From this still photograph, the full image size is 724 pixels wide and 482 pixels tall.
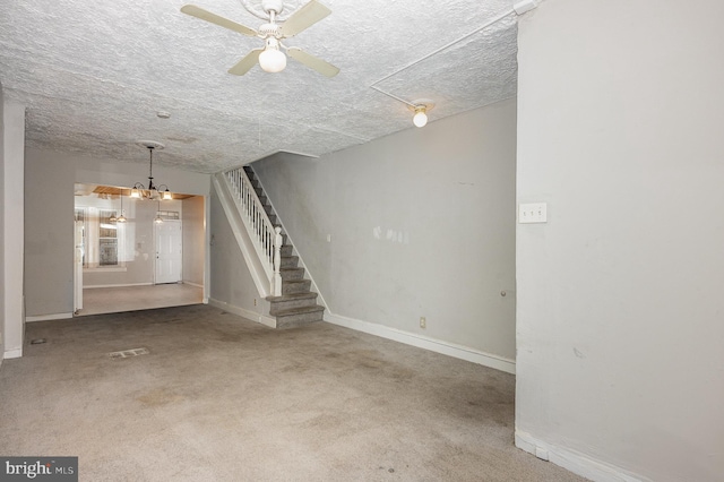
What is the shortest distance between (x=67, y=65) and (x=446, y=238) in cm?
379

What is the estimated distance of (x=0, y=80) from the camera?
3113mm

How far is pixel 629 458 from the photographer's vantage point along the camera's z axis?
1.77 m

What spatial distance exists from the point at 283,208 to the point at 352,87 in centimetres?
401

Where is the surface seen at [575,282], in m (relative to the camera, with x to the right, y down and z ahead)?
(1.18, 0.23, 1.95)

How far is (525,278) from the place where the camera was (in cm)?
215

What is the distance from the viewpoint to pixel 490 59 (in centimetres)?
270

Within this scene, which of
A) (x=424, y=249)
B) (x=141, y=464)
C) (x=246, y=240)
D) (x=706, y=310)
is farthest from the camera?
(x=246, y=240)

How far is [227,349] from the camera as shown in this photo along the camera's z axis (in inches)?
164

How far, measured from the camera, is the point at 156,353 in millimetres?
3953

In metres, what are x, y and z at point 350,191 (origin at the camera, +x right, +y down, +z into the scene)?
(-0.18, -0.74, 5.26)

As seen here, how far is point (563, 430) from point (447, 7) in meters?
2.55

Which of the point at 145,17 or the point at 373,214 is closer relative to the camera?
the point at 145,17

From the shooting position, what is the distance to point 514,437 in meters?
2.27

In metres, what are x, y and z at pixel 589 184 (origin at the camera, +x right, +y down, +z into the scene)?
(1.23, -0.30, 1.89)

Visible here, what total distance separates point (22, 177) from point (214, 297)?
155 inches

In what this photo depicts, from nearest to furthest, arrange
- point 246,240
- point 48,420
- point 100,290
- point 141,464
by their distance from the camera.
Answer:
point 141,464 < point 48,420 < point 246,240 < point 100,290

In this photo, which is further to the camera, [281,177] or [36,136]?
[281,177]

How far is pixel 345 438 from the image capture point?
2.25 metres

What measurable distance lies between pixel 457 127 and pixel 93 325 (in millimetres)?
5920

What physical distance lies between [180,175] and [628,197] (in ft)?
23.8

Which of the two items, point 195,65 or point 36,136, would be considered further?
point 36,136

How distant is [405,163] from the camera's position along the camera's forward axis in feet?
14.6
